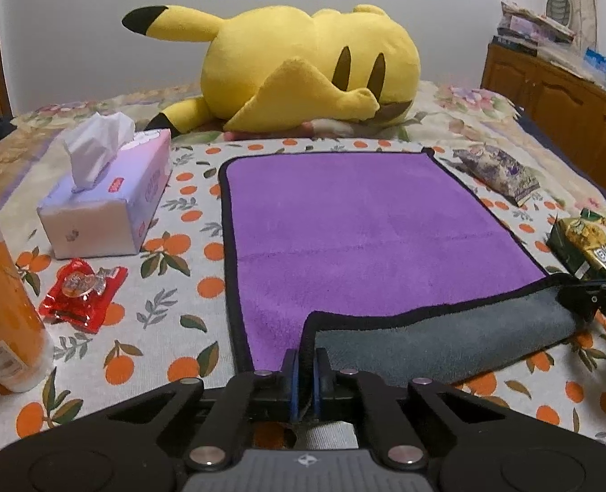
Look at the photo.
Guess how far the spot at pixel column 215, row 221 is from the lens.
It's roughly 30.2 cm from the lens.
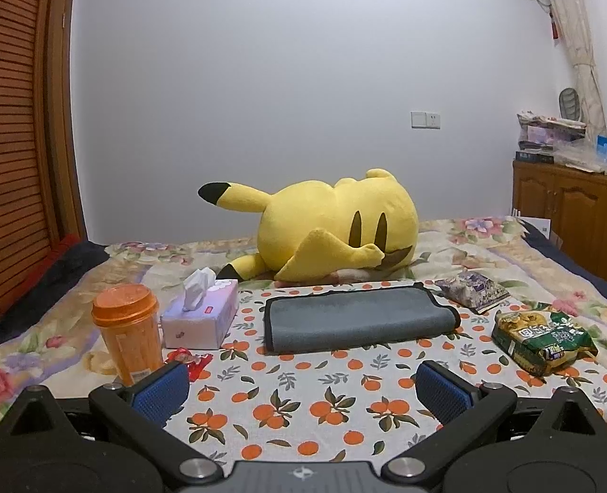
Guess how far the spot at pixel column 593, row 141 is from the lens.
It's roughly 136.1 cm from the lens.
